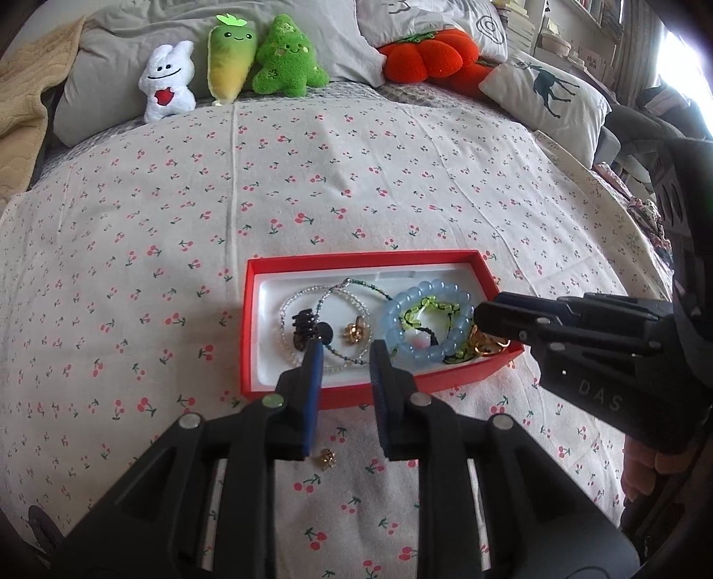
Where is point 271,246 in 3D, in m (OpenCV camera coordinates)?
(-0.067, -0.031, 0.243)

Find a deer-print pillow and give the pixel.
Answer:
[547, 89]

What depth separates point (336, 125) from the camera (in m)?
0.34

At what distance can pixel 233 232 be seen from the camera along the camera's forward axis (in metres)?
0.25

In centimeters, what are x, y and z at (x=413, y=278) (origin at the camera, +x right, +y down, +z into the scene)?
(5.1, -0.2, 19.9)

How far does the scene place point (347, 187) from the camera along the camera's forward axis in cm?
30.0

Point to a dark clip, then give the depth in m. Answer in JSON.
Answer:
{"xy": [301, 322], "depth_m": 0.153}

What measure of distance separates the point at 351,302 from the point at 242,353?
82 mm

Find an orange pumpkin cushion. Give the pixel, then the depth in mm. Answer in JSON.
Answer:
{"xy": [423, 58], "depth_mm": 540}

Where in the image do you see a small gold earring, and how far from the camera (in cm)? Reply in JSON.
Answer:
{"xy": [326, 459], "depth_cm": 15.3}

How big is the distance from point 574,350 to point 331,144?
1.114ft

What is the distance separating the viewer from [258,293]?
17.7cm

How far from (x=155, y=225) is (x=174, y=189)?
60 millimetres

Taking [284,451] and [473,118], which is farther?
[473,118]

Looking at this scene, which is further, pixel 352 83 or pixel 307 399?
pixel 352 83

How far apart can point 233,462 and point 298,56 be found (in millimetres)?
603

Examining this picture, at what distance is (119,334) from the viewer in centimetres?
17.2

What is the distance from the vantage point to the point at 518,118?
55.9cm

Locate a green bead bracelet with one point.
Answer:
(418, 312)

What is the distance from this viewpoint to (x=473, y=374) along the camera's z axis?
163 mm

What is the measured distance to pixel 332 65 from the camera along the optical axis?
1.680 ft

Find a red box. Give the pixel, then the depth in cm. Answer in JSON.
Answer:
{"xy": [356, 258], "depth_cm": 19.1}
